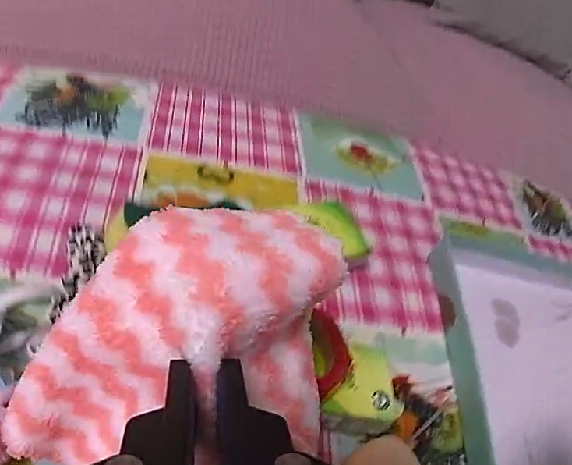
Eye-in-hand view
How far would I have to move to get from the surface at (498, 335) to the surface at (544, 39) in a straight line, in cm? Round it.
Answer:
81 centimeters
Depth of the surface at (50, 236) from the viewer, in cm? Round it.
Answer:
26 centimeters
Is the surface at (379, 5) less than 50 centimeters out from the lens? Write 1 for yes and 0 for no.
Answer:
0
